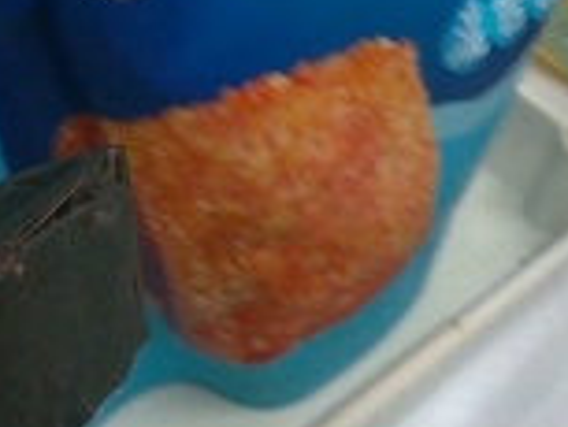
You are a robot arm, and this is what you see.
measured distance the spot at pixel (517, 243) to the spot at pixel (254, 232) (cm) = 12.4
depth order the spot at pixel (350, 332) vs the spot at pixel (90, 291) - farther = spot at pixel (350, 332)
line length the spot at pixel (350, 332) to the spot at pixel (480, 27) (cm) = 8.5
the spot at pixel (254, 232) distance from lens (cm) = 15.8
the spot at pixel (480, 27) distance from lens (cm) = 15.8
line length the spot at pixel (499, 198) to the spot at pixel (90, 291) (cm) = 20.0
depth to the spot at pixel (499, 198) (cm) = 26.3
